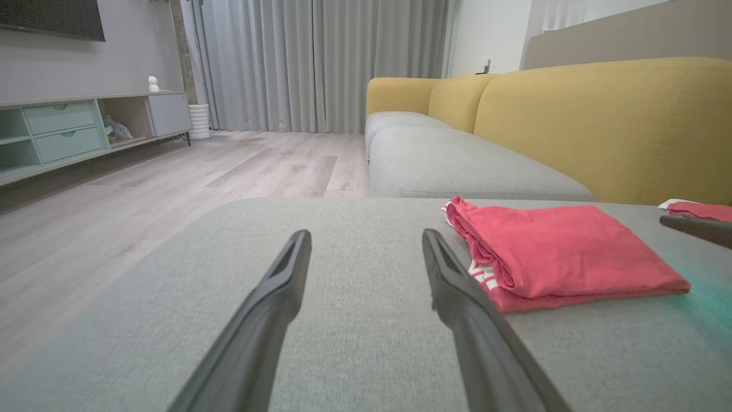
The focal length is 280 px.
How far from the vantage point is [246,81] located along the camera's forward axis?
10.924 ft

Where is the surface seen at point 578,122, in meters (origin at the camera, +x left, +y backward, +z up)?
(-0.649, -0.828, 0.292)

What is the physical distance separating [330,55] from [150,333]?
11.925 ft

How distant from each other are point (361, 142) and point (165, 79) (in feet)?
6.670

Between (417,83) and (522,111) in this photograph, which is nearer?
(522,111)

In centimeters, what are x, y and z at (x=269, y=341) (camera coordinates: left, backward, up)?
(2.3, -6.7, -3.0)

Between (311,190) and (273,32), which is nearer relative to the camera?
(311,190)

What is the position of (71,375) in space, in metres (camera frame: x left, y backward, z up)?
(0.219, -0.193, -0.118)

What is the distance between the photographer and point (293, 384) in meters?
0.191

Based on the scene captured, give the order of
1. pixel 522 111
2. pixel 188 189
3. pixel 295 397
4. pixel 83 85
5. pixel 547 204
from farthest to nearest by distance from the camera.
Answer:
pixel 83 85
pixel 188 189
pixel 522 111
pixel 547 204
pixel 295 397

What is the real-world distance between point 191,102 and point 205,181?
1.686m

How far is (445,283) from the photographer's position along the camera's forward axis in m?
0.081

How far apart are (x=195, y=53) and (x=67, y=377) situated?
4.004m

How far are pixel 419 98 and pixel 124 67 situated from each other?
2526 mm

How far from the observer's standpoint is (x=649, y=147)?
24.46 inches

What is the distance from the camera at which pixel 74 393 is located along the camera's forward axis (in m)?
0.181

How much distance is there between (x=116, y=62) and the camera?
2090 millimetres

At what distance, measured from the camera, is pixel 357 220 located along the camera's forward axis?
40.6 cm

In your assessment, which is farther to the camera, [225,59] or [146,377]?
[225,59]

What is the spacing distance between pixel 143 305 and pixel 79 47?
2.623m

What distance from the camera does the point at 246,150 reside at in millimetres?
2533

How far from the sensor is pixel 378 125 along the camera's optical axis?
185.5 centimetres

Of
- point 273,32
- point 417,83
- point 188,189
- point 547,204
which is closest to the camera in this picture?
point 547,204
